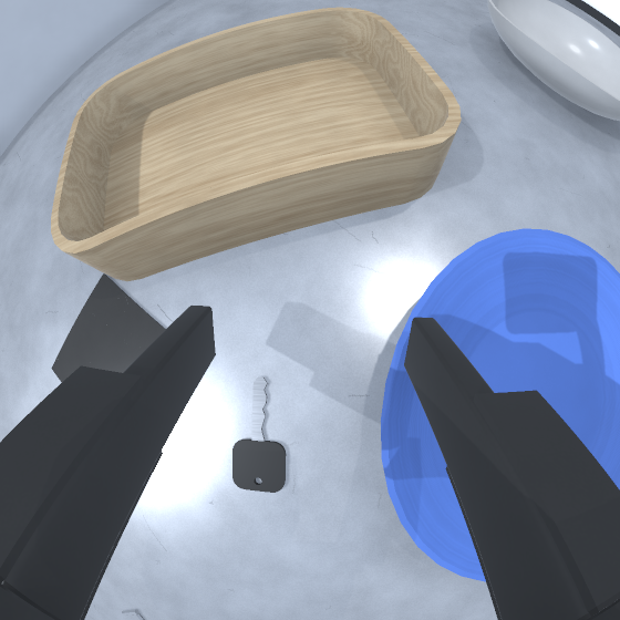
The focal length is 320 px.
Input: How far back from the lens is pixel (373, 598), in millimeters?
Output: ~121 mm.
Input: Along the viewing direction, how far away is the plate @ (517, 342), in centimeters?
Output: ~14.2 cm.
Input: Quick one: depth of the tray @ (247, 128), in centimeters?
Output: ~18.7 cm.
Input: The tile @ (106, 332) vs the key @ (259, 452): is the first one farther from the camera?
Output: Yes.
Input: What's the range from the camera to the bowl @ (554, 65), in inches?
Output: ~5.4 in.
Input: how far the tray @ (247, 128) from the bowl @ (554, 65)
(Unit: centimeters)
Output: ~23.9 cm.
